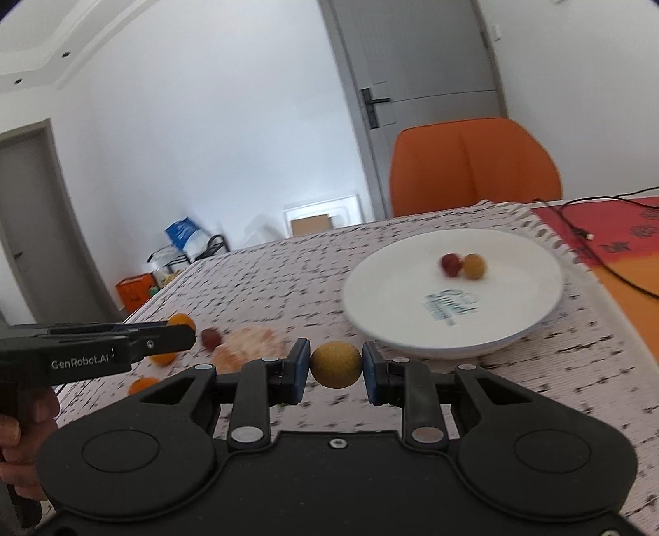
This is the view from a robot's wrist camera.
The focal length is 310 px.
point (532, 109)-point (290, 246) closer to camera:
point (290, 246)
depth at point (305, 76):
1.47 meters
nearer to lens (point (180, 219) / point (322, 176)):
point (322, 176)
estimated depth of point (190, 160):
1.79 meters
